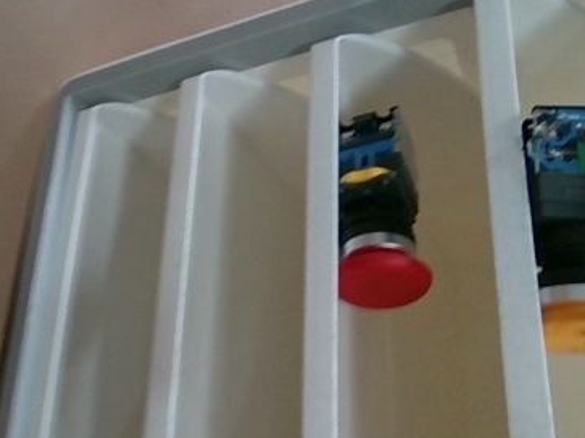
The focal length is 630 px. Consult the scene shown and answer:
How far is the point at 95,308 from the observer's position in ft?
0.939

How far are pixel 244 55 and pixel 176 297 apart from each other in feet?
0.383

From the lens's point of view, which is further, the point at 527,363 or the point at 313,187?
the point at 313,187

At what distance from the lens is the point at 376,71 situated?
0.288 meters

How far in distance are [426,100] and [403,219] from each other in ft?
0.267

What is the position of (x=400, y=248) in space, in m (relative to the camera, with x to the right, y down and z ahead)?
(0.039, 0.011, 0.238)

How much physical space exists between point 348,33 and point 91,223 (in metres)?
0.149

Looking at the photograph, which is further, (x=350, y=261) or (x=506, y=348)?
(x=350, y=261)

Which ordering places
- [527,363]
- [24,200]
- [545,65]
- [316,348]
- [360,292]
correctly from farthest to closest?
[24,200] > [545,65] > [360,292] > [316,348] > [527,363]

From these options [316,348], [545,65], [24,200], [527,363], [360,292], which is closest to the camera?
[527,363]

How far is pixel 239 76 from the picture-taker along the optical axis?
0.299 m

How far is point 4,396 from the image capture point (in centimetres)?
25.9

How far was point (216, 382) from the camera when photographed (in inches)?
10.40

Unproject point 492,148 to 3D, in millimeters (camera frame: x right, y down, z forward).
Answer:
(68, -24, 227)

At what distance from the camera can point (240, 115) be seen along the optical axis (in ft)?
1.008

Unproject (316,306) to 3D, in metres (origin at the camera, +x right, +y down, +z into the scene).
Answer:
(0.008, 0.032, 0.228)

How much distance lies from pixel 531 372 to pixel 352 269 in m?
0.071

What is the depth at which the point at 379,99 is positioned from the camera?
0.978 ft

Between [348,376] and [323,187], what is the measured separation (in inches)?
2.84

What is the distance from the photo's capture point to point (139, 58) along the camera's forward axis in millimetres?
308

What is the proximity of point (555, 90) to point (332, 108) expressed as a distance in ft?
0.307

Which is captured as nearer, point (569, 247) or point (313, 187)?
point (569, 247)

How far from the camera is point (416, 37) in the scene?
0.282 meters
